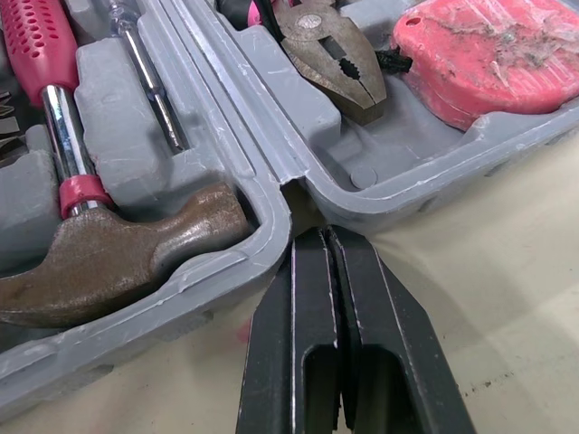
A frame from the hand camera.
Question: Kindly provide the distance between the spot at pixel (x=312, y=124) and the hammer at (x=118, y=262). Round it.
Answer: The actual distance between the spot at pixel (x=312, y=124) and the hammer at (x=118, y=262) is close to 6 centimeters.

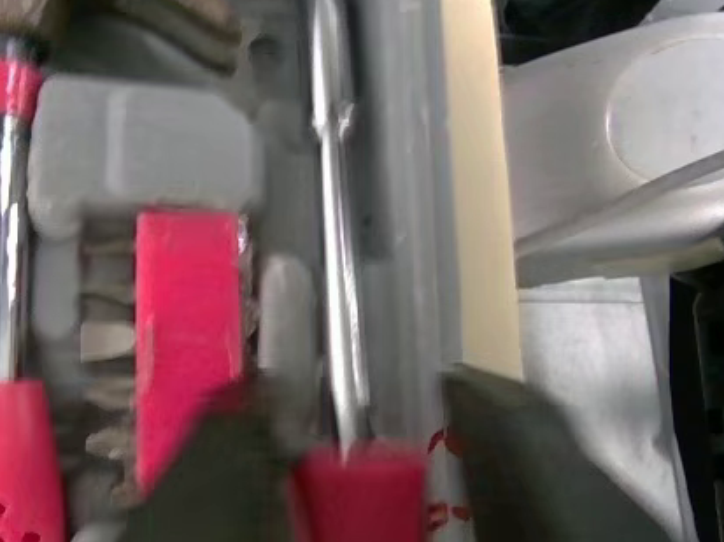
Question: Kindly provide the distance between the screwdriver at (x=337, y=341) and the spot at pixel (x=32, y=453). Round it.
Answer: The actual distance between the screwdriver at (x=337, y=341) and the spot at pixel (x=32, y=453) is close to 5 centimeters.

